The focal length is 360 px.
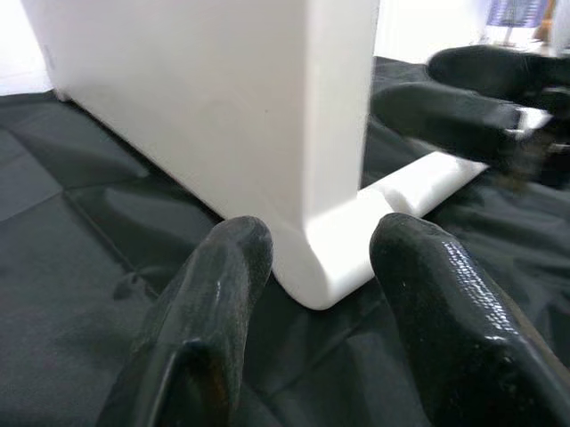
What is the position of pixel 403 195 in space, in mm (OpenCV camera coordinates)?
(70, -10, 217)

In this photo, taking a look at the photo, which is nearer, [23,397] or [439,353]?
[439,353]

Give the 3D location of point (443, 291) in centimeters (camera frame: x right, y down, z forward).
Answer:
(2.8, 1.4, 6.4)

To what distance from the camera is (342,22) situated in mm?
120

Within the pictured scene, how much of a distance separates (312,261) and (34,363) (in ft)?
0.43

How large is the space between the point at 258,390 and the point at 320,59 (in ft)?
0.44

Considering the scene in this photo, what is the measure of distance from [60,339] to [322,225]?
13.3 cm

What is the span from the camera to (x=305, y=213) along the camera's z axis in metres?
0.16

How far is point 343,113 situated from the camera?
14.1cm

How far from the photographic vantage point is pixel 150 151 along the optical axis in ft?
0.96

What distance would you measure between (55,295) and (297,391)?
0.14 m

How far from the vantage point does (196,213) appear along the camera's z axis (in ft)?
0.80

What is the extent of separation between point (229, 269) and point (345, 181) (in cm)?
10.5

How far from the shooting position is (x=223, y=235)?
8.3 centimetres

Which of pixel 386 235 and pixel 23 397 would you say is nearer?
pixel 386 235

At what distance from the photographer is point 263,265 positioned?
9.6 centimetres

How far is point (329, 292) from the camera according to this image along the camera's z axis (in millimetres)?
173

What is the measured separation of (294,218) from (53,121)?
36.5 cm

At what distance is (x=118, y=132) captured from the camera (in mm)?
341

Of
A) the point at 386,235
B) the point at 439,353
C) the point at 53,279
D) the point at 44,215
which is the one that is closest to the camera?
the point at 439,353

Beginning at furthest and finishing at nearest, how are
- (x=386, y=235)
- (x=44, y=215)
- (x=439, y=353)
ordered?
1. (x=44, y=215)
2. (x=386, y=235)
3. (x=439, y=353)

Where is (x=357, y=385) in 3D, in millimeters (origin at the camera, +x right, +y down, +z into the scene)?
(29, 74, 152)
